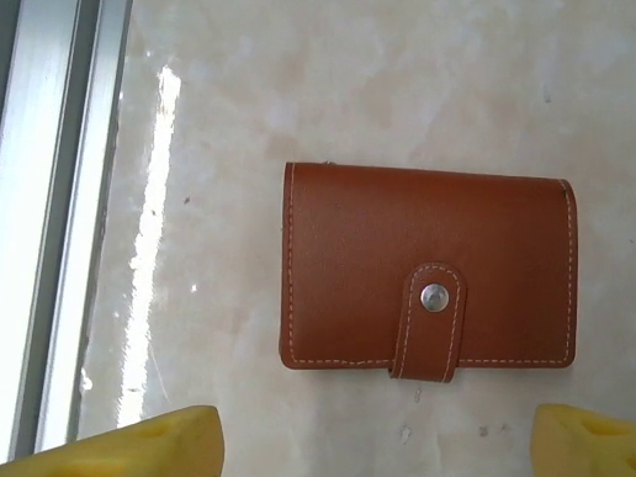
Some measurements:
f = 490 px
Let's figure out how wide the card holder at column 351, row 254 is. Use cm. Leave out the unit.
7.5
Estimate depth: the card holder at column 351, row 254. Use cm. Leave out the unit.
16.8
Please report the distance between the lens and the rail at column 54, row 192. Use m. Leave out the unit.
0.181
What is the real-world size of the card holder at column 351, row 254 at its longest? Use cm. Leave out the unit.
10.6
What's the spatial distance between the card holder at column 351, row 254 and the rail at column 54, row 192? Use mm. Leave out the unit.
115
